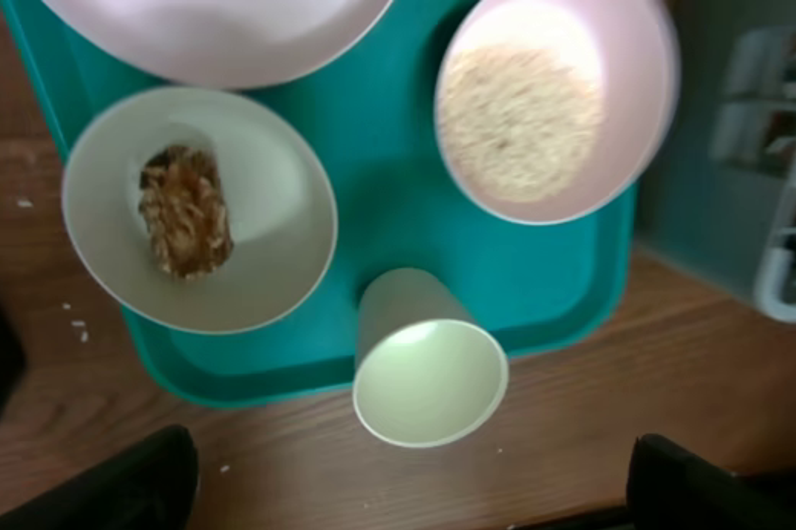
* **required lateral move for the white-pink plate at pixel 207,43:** left
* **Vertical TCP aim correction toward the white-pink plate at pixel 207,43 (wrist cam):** up
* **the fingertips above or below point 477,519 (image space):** above
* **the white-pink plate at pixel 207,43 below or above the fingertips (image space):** above
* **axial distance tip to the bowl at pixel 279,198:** 0.185m
